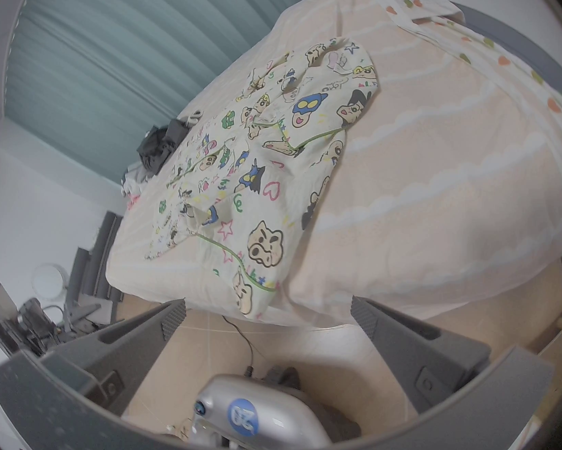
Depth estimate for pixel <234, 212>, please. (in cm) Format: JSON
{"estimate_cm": 22}
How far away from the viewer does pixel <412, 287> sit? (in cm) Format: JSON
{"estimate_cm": 13}
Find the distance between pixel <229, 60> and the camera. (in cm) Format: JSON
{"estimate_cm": 110}
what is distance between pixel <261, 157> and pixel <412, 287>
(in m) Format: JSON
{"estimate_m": 0.20}
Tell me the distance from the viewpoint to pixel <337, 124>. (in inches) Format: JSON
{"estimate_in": 7}
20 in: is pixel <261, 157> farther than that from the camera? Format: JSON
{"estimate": false}
